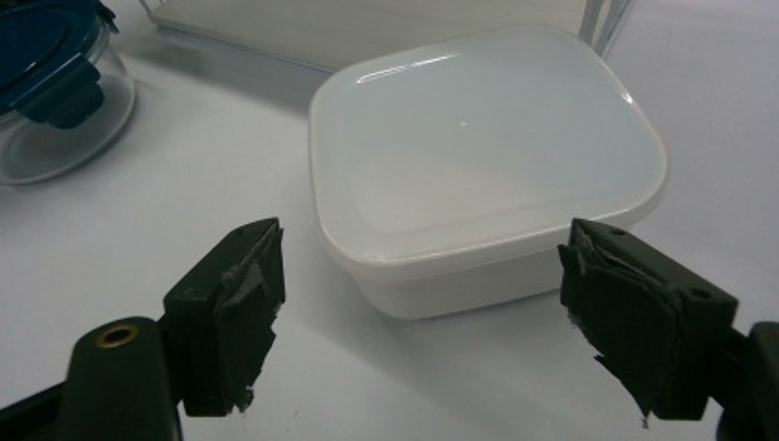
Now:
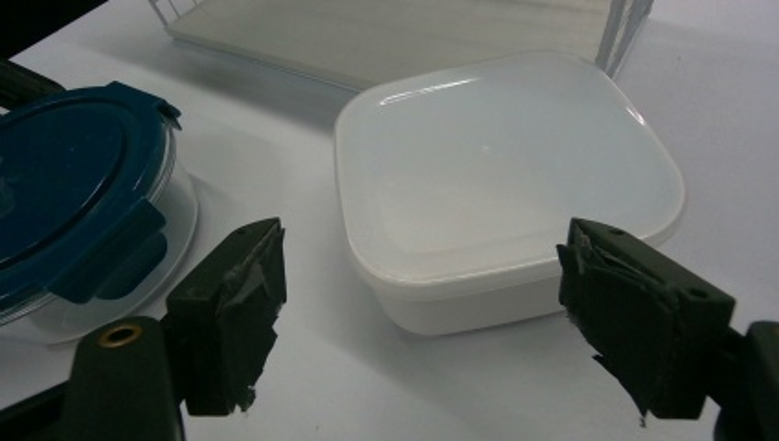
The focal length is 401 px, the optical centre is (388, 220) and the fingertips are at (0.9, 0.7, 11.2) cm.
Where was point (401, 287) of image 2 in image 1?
[377, 268]
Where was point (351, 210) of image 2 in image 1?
[320, 189]
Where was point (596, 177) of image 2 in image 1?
[578, 153]
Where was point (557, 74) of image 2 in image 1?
[540, 48]
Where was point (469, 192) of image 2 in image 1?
[447, 170]
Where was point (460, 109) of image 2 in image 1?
[440, 86]
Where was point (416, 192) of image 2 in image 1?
[391, 170]
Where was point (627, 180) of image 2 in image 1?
[609, 155]
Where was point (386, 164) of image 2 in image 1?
[360, 143]
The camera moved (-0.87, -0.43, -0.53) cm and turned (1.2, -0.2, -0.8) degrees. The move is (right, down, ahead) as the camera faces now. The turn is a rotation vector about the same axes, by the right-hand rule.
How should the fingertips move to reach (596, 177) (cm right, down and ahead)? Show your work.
Same point in image 1: (578, 153)
Lens distortion: small
Corrected for the turn = (578, 153) rotated by (-1.2, 0.2, 0.8) degrees = (580, 164)
Shift in x = 580 - 596 = -16 px
Pixels from centre = 580 - 388 = 192 px
Depth = (focal length · move right - pixels from centre · move ahead) / shift = (401 · (-0.87) - 192 · (-0.53)) / (-16) = (-348.87 - (-101.76)) / (-16) = -247.11 / (-16) = 15.4 cm
Right of the camera = (x - centre x) · depth / focal length = (596 - 388) · 15.4 / 401 = 8.0 cm
Down from the camera = (y - centre y) · depth / focal length = (177 - 220) · 15.4 / 401 = -1.7 cm
From the fingertips = (right, down, depth) - fingertips = (8.0, -1.7, 15.4) - (0.9, 0.7, 11.2) = (7.1, -2.4, 4.2) cm
Would closing now pinch that exact spot? no
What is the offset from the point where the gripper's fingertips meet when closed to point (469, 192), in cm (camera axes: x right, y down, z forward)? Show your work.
Same point in image 1: (447, 170)
Lens distortion: small
Corrected for the turn = (447, 170) rotated by (-1.2, 0.2, 0.8) degrees = (449, 179)
Shift in x = 449 - 469 = -20 px
Pixels from centre = 449 - 388 = 61 px
Depth = (focal length · move right - pixels from centre · move ahead) / shift = (401 · (-0.87) - 61 · (-0.53)) / (-20) = (-348.87 - (-32.33)) / (-20) = -316.54 / (-20) = 15.8 cm
Right of the camera = (x - centre x) · depth / focal length = (469 - 388) · 15.8 / 401 = 3.2 cm
Down from the camera = (y - centre y) · depth / focal length = (192 - 220) · 15.8 / 401 = -1.1 cm
From the fingertips = (right, down, depth) - fingertips = (3.2, -1.1, 15.8) - (0.9, 0.7, 11.2) = (2.3, -1.8, 4.6) cm
Would closing now pinch that exact spot? no
